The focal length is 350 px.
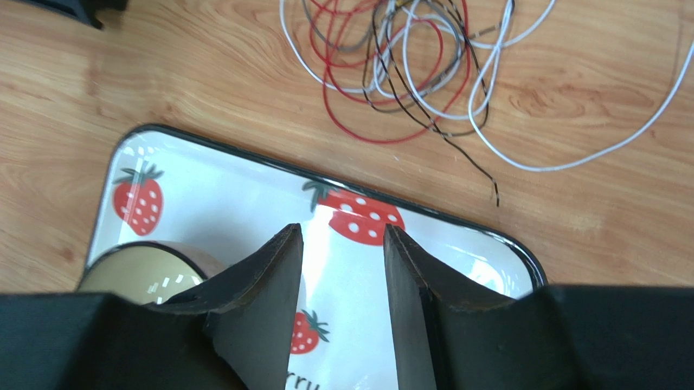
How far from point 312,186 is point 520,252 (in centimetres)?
14.7

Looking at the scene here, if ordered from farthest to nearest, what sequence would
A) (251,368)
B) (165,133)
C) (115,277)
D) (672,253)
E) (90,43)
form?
(90,43) > (165,133) > (115,277) > (672,253) > (251,368)

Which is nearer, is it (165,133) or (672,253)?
(672,253)

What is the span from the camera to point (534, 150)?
0.764 ft

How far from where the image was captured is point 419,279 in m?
0.085

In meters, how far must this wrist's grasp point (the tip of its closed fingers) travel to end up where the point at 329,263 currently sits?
0.123

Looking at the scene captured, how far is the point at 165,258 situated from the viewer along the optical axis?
0.239 m

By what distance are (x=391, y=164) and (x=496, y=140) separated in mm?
74

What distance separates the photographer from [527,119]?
0.234 metres

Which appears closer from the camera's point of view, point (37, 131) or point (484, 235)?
point (484, 235)

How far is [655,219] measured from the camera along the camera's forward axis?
216 mm

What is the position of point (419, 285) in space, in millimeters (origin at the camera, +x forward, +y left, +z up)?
(81, -18, -21)

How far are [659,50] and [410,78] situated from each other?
0.499ft

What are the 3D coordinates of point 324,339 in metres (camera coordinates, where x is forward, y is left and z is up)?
(0.268, 0.014, -0.112)

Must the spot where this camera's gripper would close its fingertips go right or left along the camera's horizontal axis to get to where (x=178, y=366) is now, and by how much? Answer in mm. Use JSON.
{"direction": "left", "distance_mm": 22}

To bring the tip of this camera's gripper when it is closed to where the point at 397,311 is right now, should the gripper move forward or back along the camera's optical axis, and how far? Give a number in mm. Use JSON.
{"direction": "back", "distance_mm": 45}

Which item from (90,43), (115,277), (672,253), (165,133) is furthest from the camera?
(90,43)

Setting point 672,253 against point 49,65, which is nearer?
point 672,253

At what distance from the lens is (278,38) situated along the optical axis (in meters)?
0.278

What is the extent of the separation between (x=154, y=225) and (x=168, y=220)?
0.015m

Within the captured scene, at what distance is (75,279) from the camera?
0.333 m

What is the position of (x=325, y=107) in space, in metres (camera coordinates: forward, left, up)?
(0.269, 0.013, 0.066)

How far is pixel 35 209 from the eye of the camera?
13.58 inches

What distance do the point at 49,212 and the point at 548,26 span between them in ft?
1.506

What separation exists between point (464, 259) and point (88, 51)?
0.380 metres

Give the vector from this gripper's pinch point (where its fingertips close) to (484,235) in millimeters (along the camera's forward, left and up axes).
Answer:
(76, -93, -10)

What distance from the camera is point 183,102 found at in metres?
0.301
